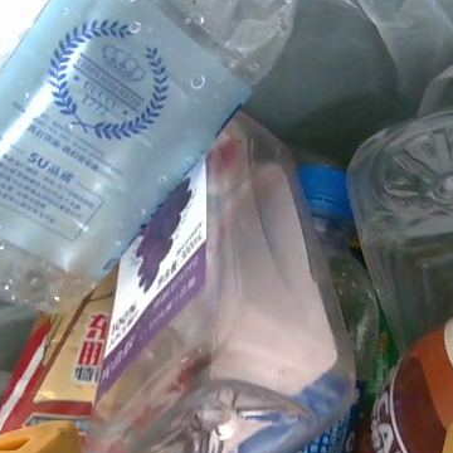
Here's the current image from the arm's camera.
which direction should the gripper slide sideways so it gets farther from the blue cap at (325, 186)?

Left.

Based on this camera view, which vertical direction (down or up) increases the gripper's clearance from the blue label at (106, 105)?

Down.

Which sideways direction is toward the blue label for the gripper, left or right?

Left.

